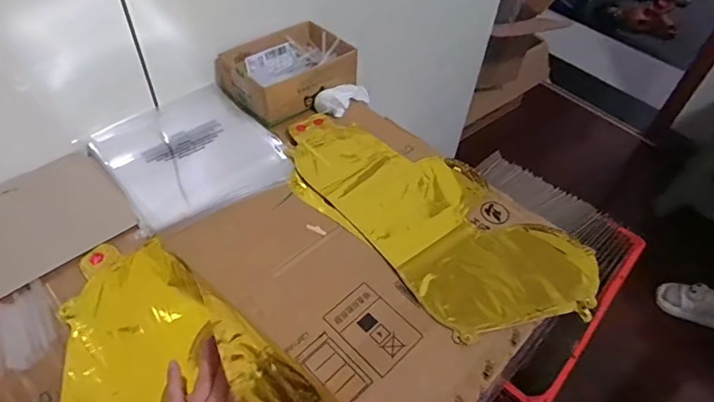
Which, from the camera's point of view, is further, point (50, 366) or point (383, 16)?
point (383, 16)

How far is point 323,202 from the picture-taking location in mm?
614

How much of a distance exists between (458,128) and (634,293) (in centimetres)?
84.7

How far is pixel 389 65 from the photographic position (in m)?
1.58

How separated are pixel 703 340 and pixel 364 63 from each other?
1.43 metres

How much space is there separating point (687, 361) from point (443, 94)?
1.18 metres

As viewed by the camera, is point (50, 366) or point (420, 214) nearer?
point (50, 366)

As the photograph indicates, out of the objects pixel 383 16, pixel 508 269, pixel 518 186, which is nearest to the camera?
pixel 508 269

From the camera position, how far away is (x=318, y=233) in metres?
0.58

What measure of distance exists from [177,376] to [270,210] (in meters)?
0.22

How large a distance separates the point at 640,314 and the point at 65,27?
1.80 metres

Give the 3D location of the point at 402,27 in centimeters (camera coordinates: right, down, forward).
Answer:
(14.3, -54.3, 146.3)

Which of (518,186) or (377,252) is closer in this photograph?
(377,252)

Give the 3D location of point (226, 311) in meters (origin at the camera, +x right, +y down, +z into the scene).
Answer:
(-0.131, 0.111, 0.469)

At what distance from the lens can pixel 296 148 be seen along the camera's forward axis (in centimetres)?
66.6

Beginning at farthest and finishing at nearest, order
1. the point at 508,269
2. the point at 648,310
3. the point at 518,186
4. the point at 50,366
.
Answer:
the point at 648,310 → the point at 518,186 → the point at 508,269 → the point at 50,366

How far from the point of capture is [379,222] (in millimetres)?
598

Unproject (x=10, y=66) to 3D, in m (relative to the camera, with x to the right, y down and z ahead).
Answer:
(-0.427, -0.165, 0.575)

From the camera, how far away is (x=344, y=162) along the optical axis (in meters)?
0.68

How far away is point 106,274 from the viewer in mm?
519

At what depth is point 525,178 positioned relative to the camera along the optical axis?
1.04 meters

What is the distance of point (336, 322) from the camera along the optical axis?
1.656 feet

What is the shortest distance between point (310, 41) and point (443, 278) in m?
0.48
